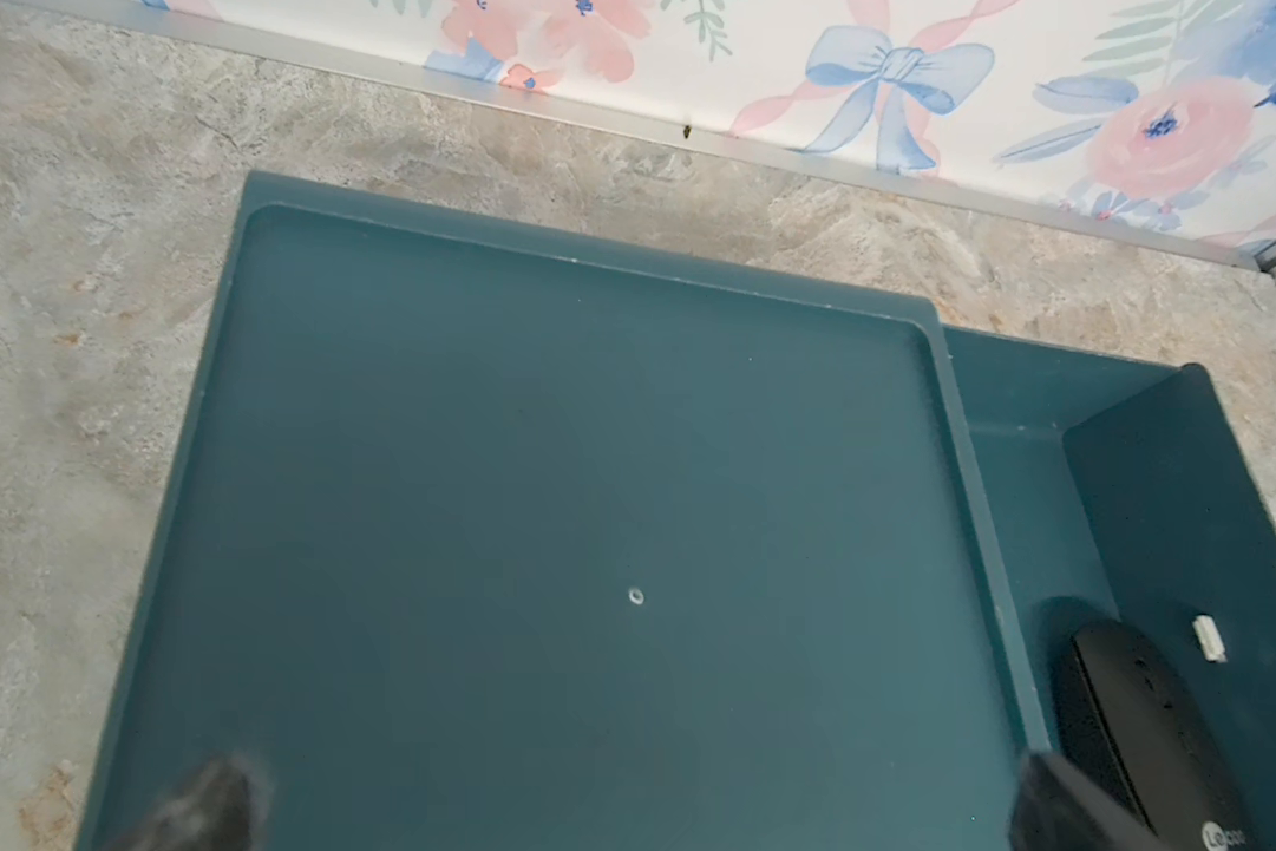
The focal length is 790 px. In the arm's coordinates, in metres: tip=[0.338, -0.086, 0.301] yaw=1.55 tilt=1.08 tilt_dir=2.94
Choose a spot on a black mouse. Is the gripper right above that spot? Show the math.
Black mouse: at (1130, 724)
Where the gripper would land: (525, 823)
Error right in the image ≈ 0.224 m
Error up in the image ≈ 0.036 m
Image right, in the arm's axes = (cos(yaw), sin(yaw)) = (cos(1.55), sin(1.55)) = (0.021, 1.000)
Image up, in the arm's axes = (-sin(yaw), cos(yaw)) = (-1.000, 0.021)
Move = error right * image right + error up * image up = 0.224 * (0.021, 1.000) + 0.036 * (-1.000, 0.021) = (-0.031, 0.225) m
Goal = tip + move = (0.338, -0.086) + (-0.031, 0.225) = (0.307, 0.139) m
Length of the move = sqrt((-0.031)^2 + 0.225^2) = 0.227 m
Lined up (within 0.02 m)? 0.227 >= 0.02, so no
